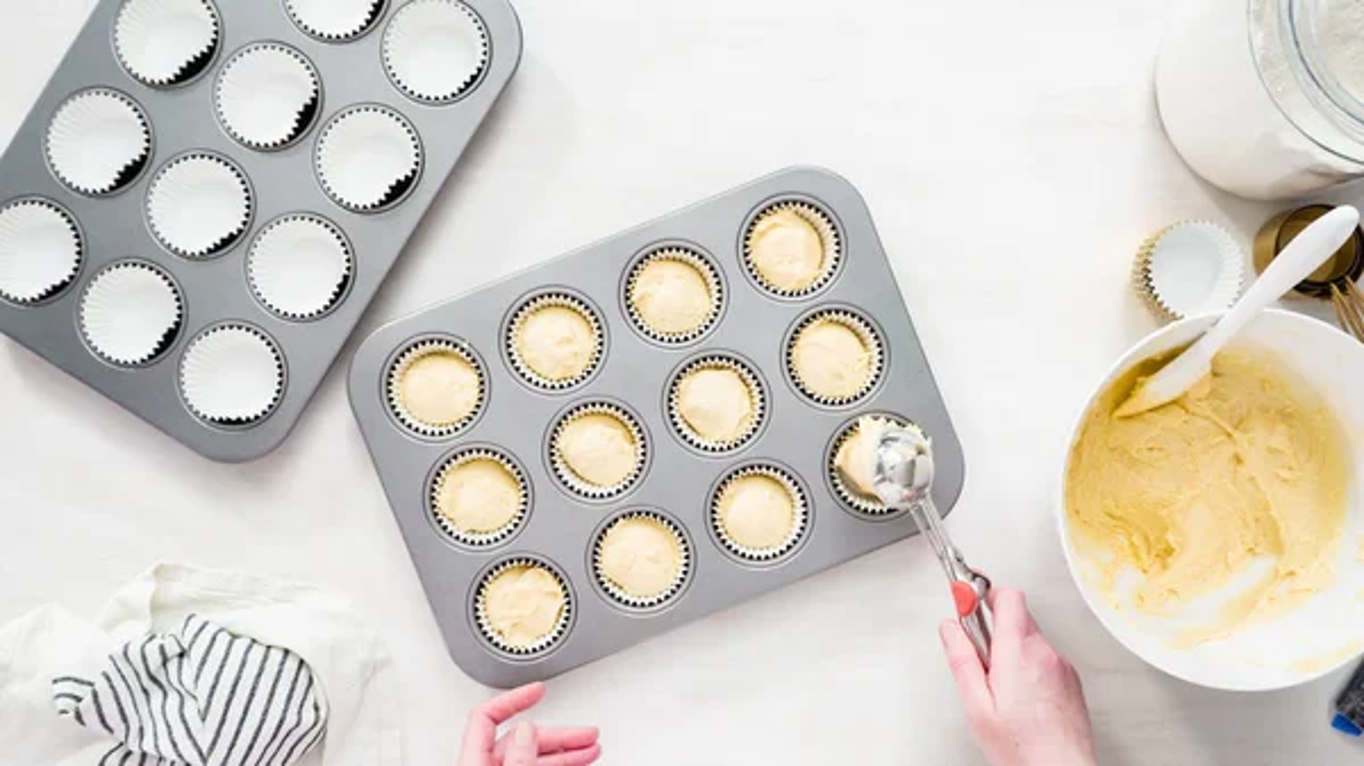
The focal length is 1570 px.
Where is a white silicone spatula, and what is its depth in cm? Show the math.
Location: (1246, 310)
Edges: (1119, 417), (1356, 210)
Apparent span = √((1356 - 1119)² + (417 - 210)²) = 315 px
Real span ≈ 17.2 cm
Depth = focal length · real span / apparent span = 1570 · 17.2 / 315 = 85.7 cm
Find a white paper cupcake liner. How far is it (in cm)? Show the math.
Location: (1190, 269)
Edges: (1133, 280), (1244, 257)
Apparent span = √((1244 - 1133)² + (280 - 257)²) = 113 px
Real span ≈ 7.4 cm
Depth = focal length · real span / apparent span = 1570 · 7.4 / 113 = 102.8 cm
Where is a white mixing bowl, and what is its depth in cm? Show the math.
Location: (1317, 617)
Edges: (1235, 689), (1294, 317)
Apparent span = √((1294 - 1235)² + (689 - 317)²) = 377 px
Real span ≈ 22.8 cm
Depth = focal length · real span / apparent span = 1570 · 22.8 / 377 = 94.9 cm
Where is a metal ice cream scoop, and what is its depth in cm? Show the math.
Location: (917, 498)
Edges: (885, 430), (987, 667)
Apparent span = √((987 - 885)² + (667 - 430)²) = 258 px
Real span ≈ 15.5 cm
Depth = focal length · real span / apparent span = 1570 · 15.5 / 258 = 94.3 cm
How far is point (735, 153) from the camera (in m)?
1.046
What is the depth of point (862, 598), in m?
1.039
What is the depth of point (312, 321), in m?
1.003
